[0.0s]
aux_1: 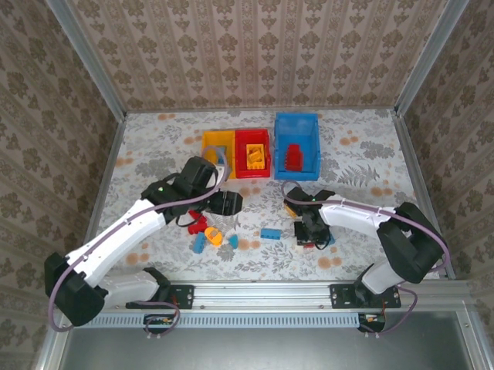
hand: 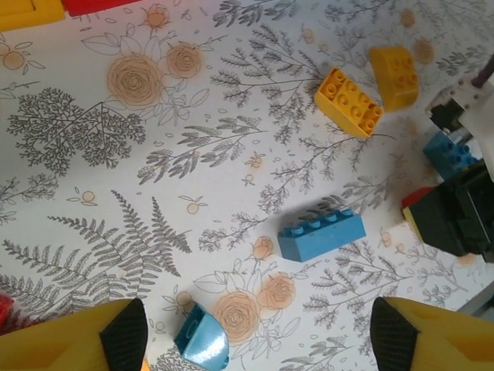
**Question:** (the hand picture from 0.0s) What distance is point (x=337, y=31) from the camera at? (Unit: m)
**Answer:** Close to 0.330m.

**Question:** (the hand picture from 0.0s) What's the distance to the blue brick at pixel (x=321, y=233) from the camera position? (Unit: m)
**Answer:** Depth: 0.267m.

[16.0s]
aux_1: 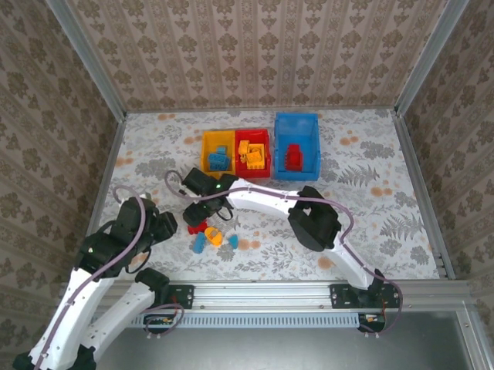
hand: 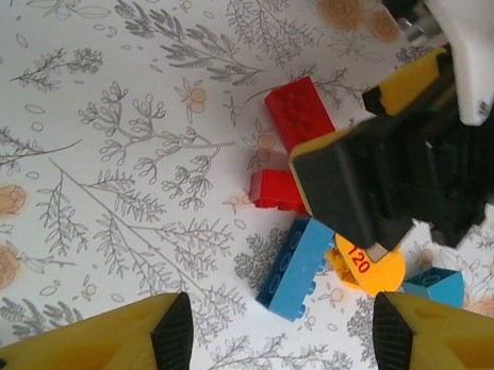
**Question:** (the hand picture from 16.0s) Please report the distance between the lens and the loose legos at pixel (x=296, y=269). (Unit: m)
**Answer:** Its depth is about 0.263m.

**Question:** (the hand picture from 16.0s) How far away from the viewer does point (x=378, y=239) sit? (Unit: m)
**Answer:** It's 0.194m away.

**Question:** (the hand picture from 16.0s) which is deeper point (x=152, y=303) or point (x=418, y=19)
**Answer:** Point (x=418, y=19).

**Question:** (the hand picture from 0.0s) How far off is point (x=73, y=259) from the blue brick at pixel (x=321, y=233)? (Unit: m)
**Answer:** About 0.177m.

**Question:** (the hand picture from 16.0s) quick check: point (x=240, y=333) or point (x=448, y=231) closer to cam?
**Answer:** Looks like point (x=448, y=231).

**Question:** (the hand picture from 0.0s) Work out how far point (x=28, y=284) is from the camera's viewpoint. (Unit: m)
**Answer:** Point (x=28, y=284) sits about 0.224m away.

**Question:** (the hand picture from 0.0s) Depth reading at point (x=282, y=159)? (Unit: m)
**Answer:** That's 0.297m.

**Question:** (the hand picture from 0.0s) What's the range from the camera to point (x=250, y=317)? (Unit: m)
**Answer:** Its depth is about 0.274m.

